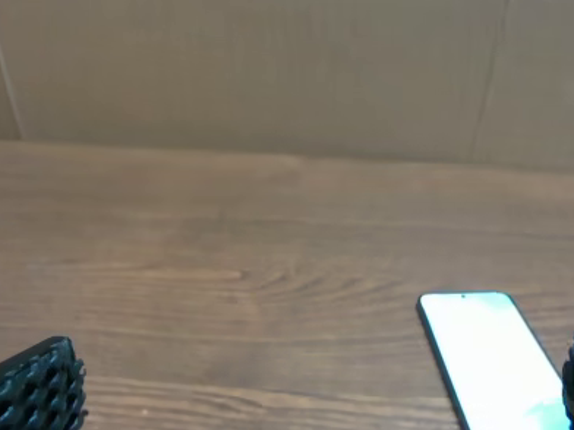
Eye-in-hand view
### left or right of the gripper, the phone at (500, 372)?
right

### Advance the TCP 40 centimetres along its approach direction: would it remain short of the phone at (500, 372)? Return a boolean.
false

